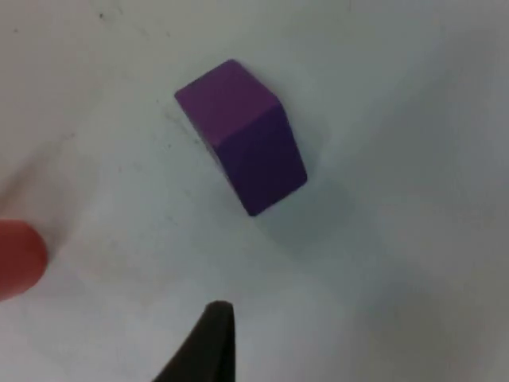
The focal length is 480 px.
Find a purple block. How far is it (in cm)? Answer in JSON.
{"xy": [242, 135], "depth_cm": 16.9}
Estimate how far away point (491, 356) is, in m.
0.209
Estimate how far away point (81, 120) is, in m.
0.195
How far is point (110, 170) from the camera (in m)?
0.195
